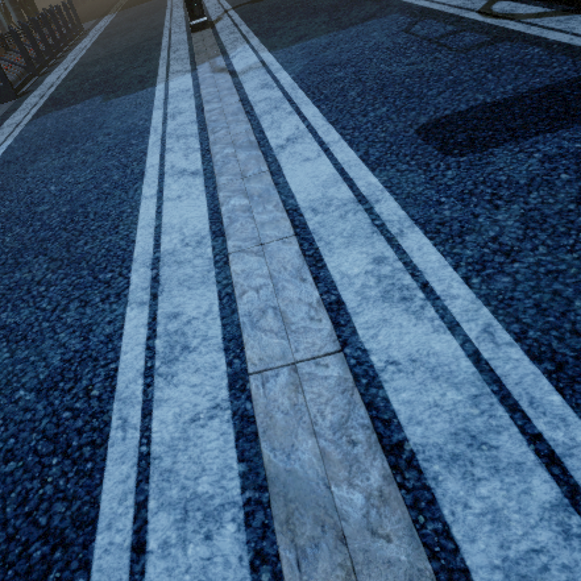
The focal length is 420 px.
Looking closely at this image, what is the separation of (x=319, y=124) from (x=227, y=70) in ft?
12.0

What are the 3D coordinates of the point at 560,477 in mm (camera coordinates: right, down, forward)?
(1062, 751, 1799)

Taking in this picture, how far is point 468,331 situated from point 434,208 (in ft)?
4.07

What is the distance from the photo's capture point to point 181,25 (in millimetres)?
13188

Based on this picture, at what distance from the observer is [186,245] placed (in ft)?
11.8

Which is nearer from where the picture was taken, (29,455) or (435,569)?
(435,569)

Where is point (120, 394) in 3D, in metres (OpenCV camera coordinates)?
(-1.05, 0.64, 2.45)

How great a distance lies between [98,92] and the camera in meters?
8.75

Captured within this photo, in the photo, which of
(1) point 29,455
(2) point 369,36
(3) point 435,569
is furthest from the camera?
(2) point 369,36

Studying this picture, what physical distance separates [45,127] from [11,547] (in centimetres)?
792

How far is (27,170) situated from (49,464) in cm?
537

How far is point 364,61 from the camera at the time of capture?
6.41 m

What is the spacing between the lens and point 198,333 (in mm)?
2758

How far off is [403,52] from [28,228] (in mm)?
5560

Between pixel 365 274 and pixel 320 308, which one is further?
pixel 365 274

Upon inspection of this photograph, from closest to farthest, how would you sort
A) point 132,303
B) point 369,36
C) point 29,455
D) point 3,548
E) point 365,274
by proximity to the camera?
point 3,548, point 29,455, point 365,274, point 132,303, point 369,36

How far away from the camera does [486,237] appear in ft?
9.80

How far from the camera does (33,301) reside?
3.37m

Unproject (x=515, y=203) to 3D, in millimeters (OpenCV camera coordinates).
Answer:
(1557, -602, 3212)

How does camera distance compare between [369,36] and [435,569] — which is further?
[369,36]

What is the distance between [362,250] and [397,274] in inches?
14.0

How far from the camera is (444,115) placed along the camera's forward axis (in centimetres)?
452

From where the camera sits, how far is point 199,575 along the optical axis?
5.48 ft
